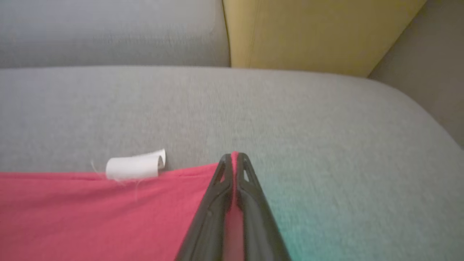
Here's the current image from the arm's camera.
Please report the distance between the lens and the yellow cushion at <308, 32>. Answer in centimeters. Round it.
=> 29cm, roughly.
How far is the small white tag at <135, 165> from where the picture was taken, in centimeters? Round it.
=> It's about 12cm away.
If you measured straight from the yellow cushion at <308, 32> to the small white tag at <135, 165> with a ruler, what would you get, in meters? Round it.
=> About 0.33m.
